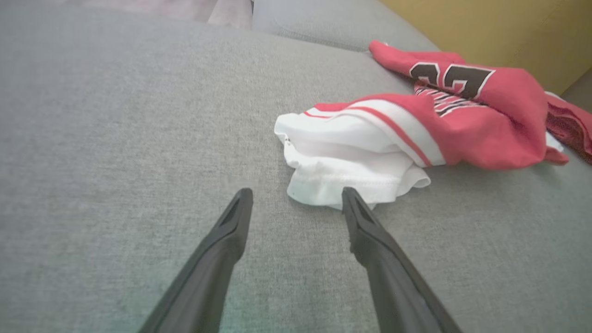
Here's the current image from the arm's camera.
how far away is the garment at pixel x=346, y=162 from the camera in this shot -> Estimated at 14.3 centimeters.
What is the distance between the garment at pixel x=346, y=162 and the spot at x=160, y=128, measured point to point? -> Around 12.4 centimeters, point to point.
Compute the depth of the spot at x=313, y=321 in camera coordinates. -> 10.6 centimeters.
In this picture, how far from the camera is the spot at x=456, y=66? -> Somewhere near 22.4 centimeters.
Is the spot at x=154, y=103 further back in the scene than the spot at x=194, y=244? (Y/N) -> Y
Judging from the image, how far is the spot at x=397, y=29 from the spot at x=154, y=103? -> Around 70.2 centimeters, point to point.
